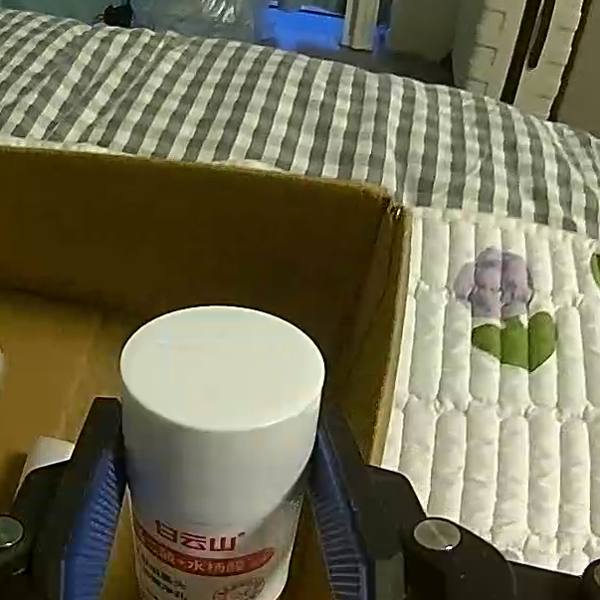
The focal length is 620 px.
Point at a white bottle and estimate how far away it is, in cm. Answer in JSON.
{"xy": [220, 386], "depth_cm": 9.9}
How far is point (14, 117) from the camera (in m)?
0.398
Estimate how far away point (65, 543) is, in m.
0.073
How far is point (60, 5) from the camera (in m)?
1.671
